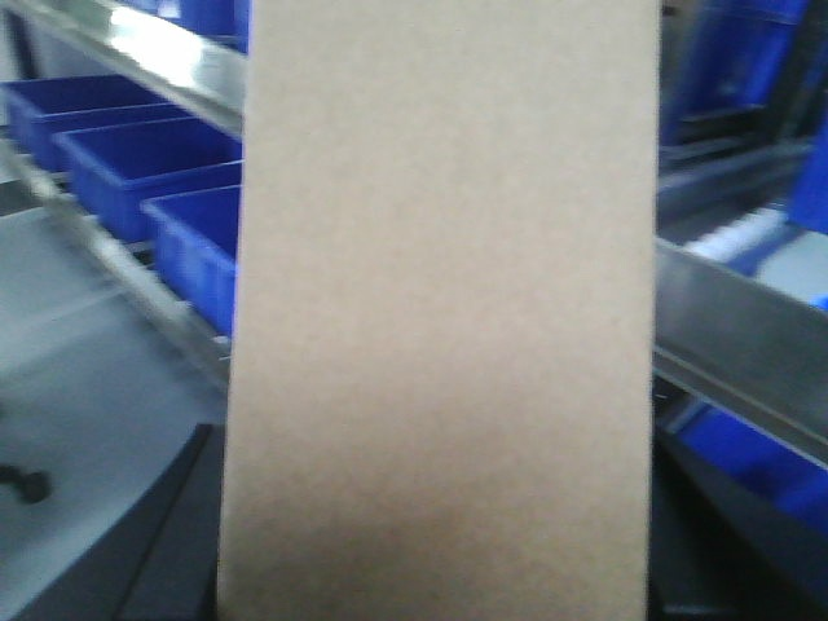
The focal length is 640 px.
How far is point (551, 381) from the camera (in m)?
0.078
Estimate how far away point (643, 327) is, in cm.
8.0
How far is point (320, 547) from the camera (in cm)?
7.7
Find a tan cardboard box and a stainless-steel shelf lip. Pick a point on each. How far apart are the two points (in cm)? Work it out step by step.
Tan cardboard box: at (440, 298), depth ≈ 7.5 cm
Stainless-steel shelf lip: at (744, 342), depth ≈ 45.8 cm
Difference in the image plane ≈ 23.5 cm
Depth difference = 45.8 - 7.5 = 38.3 cm
Total distance = √(difference in the image plane² + depth difference²) = √(23.5² + 38.3²) = 44.9 cm
